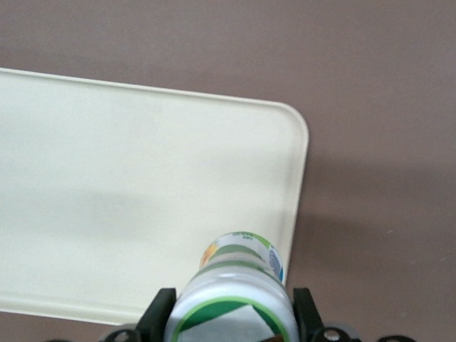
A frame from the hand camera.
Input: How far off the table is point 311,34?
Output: 0.0 inches
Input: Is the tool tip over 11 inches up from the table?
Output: No
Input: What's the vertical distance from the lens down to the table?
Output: 13.5 inches
